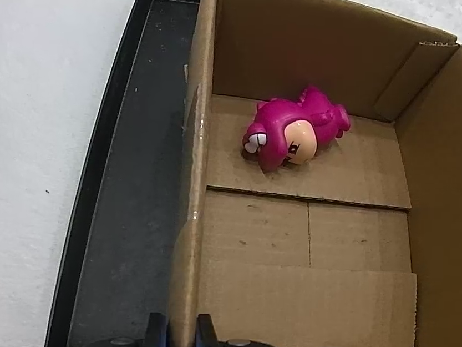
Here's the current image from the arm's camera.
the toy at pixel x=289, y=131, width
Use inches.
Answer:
Around 1.4 inches, I'd say.
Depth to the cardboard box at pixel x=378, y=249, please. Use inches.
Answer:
Approximately 8.7 inches.
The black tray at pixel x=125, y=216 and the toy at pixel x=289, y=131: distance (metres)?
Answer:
Around 0.102 metres, point to point.
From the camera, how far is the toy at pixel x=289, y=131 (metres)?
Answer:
Close to 0.212 metres.
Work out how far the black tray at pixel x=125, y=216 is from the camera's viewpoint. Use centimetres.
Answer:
Maybe 23.1 centimetres.
